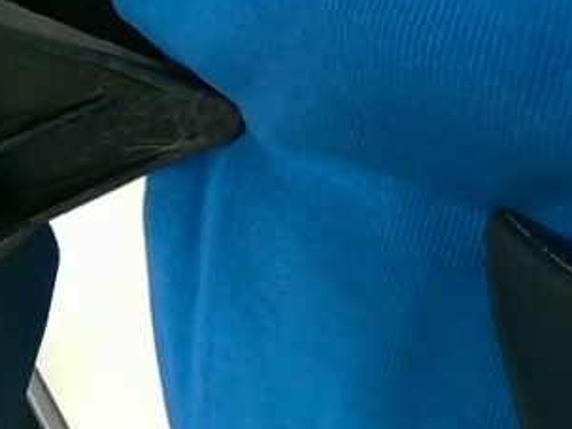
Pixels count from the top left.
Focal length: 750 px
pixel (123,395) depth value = 0.40 meters
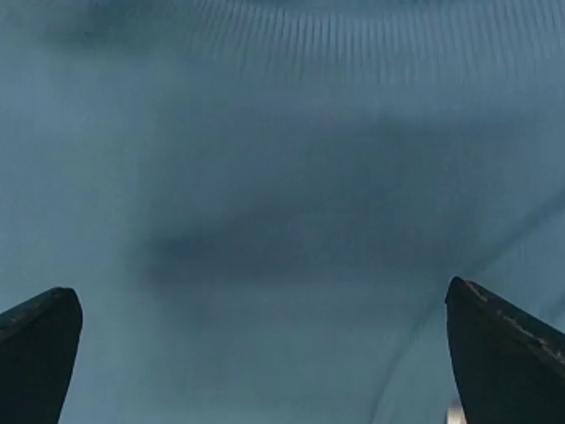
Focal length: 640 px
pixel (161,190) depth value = 0.17 meters
